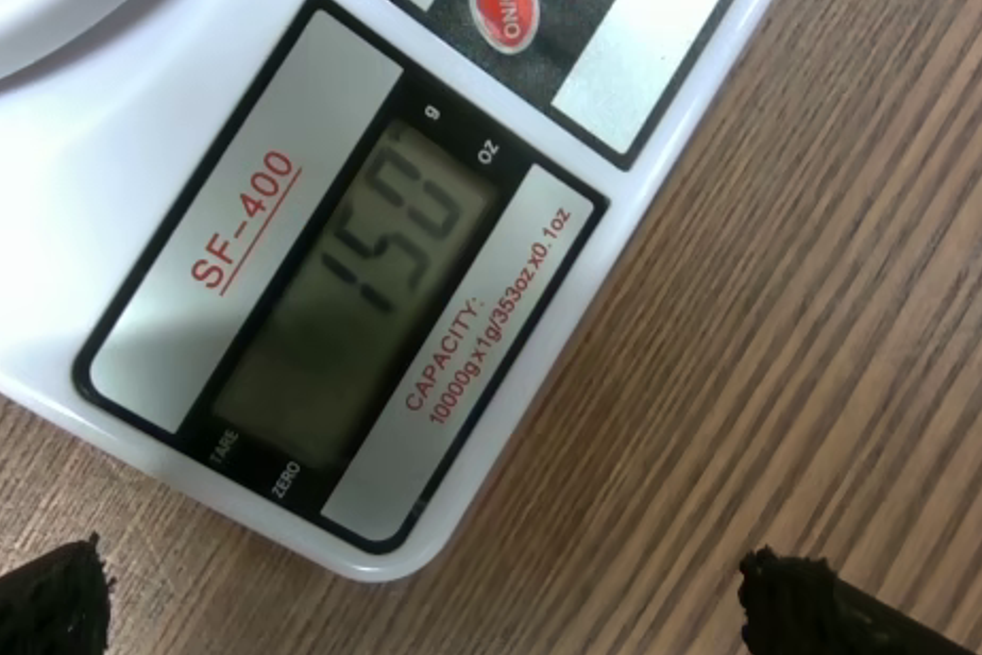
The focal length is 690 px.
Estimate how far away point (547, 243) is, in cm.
10.9
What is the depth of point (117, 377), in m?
0.098
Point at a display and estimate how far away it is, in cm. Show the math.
Pixel: (311, 379)
Opposite edges: (271, 443), (449, 156)
Span in pixels = √((449 − 271)² + (443 − 156)²) = 338 px
True span ≈ 5.1 cm
Depth = focal length × true span ÷ span in pixels = 690 × 5.1 ÷ 338 = 10.4 cm
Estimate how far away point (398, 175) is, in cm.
10.4
